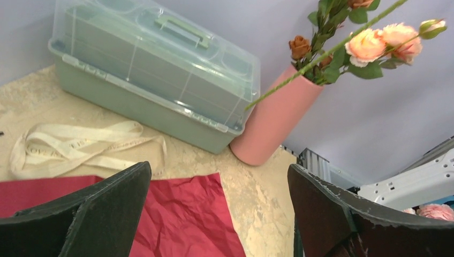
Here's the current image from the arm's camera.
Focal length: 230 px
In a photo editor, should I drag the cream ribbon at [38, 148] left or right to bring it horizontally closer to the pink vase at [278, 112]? right
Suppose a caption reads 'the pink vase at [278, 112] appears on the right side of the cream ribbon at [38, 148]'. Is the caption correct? yes
